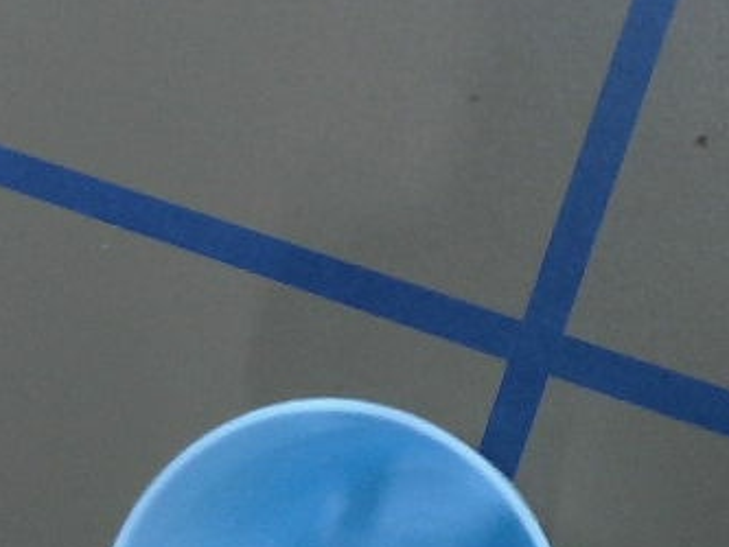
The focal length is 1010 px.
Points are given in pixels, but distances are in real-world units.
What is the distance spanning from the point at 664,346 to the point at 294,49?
0.115m

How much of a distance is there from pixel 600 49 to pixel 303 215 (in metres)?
0.081

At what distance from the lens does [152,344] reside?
255 millimetres

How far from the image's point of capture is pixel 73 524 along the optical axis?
0.255 meters

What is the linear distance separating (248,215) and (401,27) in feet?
0.195

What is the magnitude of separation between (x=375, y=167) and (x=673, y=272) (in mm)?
75

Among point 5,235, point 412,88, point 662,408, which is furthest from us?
point 5,235

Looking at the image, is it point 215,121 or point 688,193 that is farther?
point 215,121

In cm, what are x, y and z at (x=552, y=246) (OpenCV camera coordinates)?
(4.4, -0.6, 23.4)

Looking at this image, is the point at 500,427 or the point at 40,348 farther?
the point at 40,348

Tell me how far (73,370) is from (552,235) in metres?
0.125

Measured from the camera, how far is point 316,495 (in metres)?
0.229

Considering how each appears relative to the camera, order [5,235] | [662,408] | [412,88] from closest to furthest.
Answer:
[662,408], [412,88], [5,235]

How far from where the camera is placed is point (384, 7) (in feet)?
0.817

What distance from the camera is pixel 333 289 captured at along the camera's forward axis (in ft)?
0.805

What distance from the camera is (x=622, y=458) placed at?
0.225 metres

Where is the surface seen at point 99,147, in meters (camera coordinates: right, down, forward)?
(-0.068, -0.032, 0.263)

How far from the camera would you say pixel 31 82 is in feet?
0.885

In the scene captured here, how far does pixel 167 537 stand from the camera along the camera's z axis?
17.2 cm

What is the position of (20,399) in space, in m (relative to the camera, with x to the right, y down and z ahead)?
(-0.087, 0.032, 0.262)

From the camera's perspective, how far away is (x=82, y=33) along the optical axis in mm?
268

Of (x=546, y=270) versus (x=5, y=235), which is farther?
(x=5, y=235)
